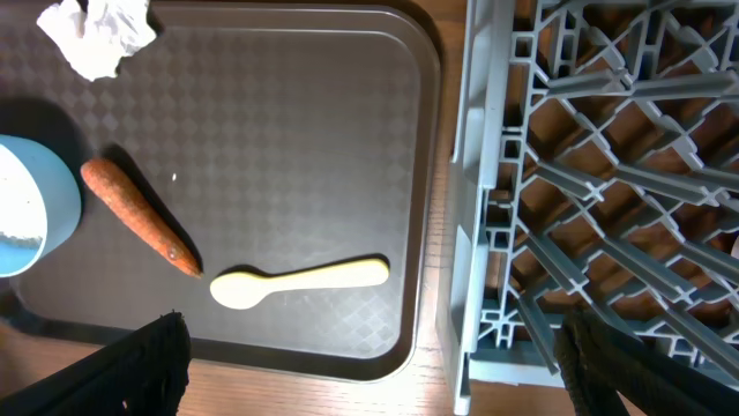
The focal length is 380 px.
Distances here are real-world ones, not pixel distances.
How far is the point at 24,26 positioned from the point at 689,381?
1.435 feet

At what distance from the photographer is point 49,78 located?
305 mm

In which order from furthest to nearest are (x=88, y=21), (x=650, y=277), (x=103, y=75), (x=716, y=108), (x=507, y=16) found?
(x=103, y=75) → (x=88, y=21) → (x=716, y=108) → (x=650, y=277) → (x=507, y=16)

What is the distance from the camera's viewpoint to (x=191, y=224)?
1.058 feet

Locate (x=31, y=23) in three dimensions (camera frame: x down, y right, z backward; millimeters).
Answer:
(-145, -266, -296)

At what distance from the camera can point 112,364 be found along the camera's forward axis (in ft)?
0.232

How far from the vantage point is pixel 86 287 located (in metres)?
0.354

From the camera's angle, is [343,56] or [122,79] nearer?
[343,56]

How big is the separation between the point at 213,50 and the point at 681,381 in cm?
31.5

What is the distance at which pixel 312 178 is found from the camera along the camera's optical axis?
299 mm

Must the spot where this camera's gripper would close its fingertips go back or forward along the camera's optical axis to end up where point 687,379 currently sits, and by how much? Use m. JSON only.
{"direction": "back", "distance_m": 0.034}

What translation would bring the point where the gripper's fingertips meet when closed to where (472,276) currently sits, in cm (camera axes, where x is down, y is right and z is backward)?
(0.3, 5.7, -10.5)

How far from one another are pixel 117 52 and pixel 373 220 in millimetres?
237

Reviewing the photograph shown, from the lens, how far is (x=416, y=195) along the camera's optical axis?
29.1 centimetres

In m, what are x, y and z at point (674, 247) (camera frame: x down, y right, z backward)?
(0.030, 0.226, -0.271)

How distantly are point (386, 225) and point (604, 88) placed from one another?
17.3 cm

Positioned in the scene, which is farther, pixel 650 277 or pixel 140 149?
pixel 140 149

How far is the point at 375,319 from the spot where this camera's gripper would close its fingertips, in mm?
237

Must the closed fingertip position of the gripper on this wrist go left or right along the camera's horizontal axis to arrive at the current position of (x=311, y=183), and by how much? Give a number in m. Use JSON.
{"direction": "left", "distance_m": 0.043}

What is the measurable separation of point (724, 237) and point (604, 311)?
0.099 m

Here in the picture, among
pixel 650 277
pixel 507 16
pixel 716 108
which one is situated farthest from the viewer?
pixel 716 108

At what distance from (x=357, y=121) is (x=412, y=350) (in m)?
0.194

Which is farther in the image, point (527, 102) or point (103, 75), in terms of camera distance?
point (103, 75)

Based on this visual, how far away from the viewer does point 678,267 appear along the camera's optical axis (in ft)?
0.914

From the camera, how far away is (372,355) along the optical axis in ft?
1.092

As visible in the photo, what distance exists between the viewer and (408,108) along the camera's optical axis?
276mm

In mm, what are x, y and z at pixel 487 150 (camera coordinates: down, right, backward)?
(-27, 59, -182)
